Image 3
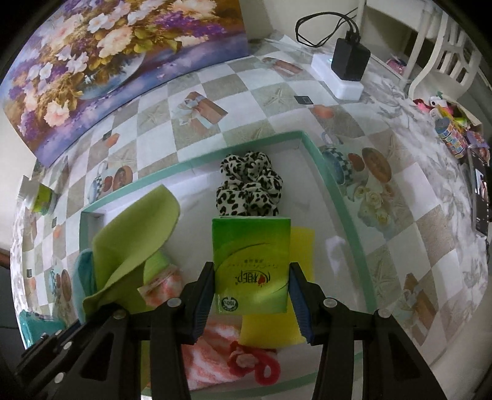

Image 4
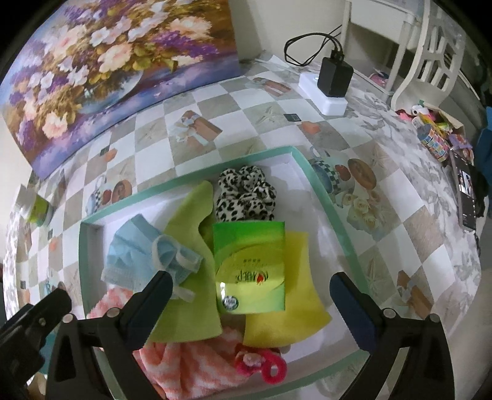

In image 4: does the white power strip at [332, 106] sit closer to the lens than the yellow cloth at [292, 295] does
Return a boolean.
false
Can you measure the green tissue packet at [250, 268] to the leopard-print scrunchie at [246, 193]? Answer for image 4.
8.3 centimetres
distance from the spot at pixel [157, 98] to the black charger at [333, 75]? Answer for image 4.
34.1 centimetres
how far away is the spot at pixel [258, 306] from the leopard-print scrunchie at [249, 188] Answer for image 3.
9.4 centimetres
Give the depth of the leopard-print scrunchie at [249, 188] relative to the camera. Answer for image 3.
15.8 centimetres
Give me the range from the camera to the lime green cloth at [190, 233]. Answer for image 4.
15.9 centimetres
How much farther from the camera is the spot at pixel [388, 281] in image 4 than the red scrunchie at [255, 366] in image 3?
5.9 centimetres
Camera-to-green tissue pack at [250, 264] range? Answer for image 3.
11.0 centimetres
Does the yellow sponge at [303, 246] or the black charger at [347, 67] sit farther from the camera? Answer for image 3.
the black charger
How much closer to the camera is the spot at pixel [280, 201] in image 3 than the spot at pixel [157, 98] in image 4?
12.2 centimetres
